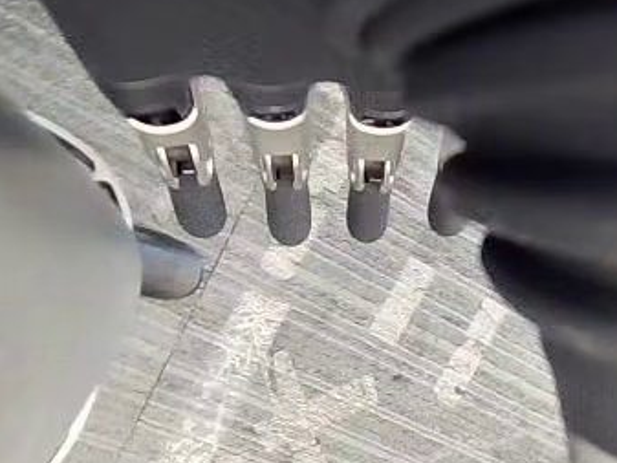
### is the camera less than 4 centimeters away from the point at (476, 216)
No

### Give the depth of the point at (502, 180) relative to the camera. No need to be exact.
Looks like 6 centimeters.

### Hey, which is nearer the camera, the point at (209, 357) or the point at (361, 200)?
It's the point at (361, 200).

### Camera distance of the point at (462, 306)? No need to be exact.
70 centimeters or so.

### What is the depth value of the point at (502, 429)? No need to be exact.
Roughly 72 centimeters.

### What's the z-distance of the point at (257, 399) from the camera? No need to be exact.
66 centimeters or so.

### In the actual world, the point at (462, 306) is how far from the point at (502, 429)? No need to be exact.
approx 19 centimeters

### Give the 3D distance separating the point at (209, 357) and the point at (502, 180). No need to be exact.
It comes to 62 centimeters.

